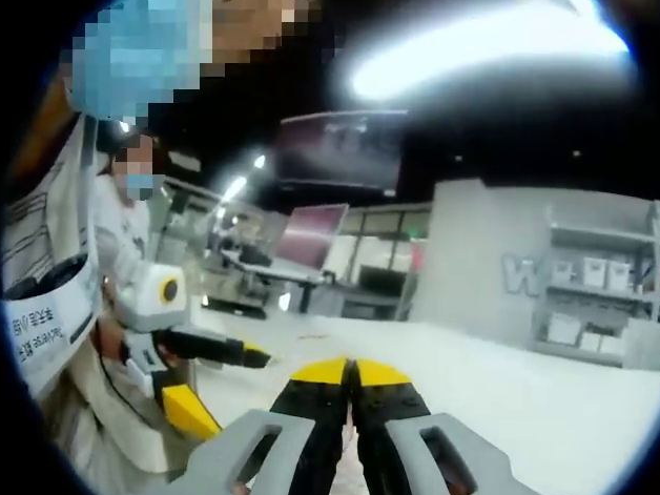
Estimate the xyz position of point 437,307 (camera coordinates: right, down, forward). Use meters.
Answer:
(1.361, 0.757, 2.524)

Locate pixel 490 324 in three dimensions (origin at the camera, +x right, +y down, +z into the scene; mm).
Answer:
(1862, 887, 1999)

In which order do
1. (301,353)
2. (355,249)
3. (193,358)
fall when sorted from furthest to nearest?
(355,249) > (301,353) > (193,358)

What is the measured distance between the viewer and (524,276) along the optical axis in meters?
1.853

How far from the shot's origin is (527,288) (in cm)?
179.7

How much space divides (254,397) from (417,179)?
358.4cm

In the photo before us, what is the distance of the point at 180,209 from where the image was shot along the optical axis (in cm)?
286.2

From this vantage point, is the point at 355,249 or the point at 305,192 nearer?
the point at 305,192

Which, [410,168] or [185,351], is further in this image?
[410,168]

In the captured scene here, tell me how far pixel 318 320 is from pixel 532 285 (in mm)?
2591

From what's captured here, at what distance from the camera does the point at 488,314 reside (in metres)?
2.058

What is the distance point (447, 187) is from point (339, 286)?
6.852ft

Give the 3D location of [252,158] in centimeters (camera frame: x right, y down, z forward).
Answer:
(-144.1, -165.4, 372.7)

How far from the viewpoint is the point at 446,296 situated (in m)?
2.491

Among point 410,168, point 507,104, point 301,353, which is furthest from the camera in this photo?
point 410,168

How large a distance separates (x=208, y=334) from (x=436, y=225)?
10.151ft

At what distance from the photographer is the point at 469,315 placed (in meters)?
2.222

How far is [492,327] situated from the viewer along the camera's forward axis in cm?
197.0

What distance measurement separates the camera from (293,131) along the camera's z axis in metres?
0.886

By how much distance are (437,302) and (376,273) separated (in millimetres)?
1079

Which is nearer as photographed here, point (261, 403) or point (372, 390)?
point (372, 390)

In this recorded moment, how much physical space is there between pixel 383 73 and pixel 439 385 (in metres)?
2.075

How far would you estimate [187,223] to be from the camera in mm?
3620
